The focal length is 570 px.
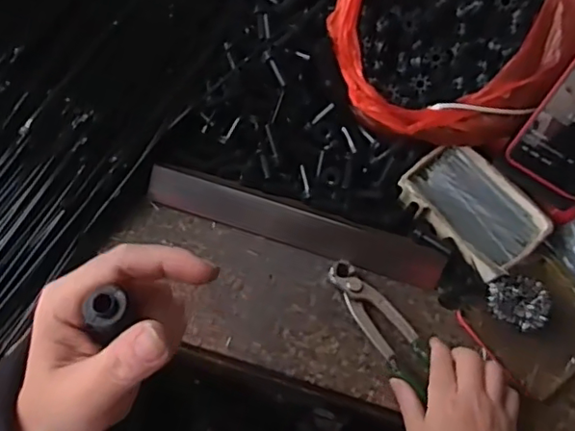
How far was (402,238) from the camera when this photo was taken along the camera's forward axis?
1.786 ft

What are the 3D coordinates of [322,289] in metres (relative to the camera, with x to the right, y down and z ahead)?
(0.032, 0.068, 0.533)

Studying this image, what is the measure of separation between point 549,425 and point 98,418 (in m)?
0.408

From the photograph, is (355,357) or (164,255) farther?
(355,357)

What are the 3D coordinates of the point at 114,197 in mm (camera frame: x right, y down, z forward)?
(-162, -17, 528)

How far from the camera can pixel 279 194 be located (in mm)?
557

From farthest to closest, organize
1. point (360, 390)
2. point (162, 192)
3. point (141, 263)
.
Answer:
point (162, 192)
point (360, 390)
point (141, 263)

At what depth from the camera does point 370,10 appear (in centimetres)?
54.8

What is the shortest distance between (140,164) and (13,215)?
0.121 metres

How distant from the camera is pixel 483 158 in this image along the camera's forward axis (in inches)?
22.75

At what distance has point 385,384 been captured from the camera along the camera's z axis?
0.497 meters

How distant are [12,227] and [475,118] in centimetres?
43.0

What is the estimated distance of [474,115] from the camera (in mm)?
539

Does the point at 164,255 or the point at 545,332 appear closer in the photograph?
the point at 164,255

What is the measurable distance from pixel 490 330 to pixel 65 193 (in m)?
0.404

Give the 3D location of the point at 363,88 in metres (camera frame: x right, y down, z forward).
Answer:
(0.070, -0.118, 0.535)

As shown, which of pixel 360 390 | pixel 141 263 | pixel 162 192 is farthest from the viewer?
pixel 162 192

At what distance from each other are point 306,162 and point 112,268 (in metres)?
0.343

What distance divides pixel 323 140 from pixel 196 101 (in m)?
0.132

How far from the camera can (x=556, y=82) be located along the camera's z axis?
20.47 inches

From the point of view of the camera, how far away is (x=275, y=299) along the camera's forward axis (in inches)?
20.56

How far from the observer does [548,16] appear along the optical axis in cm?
52.2
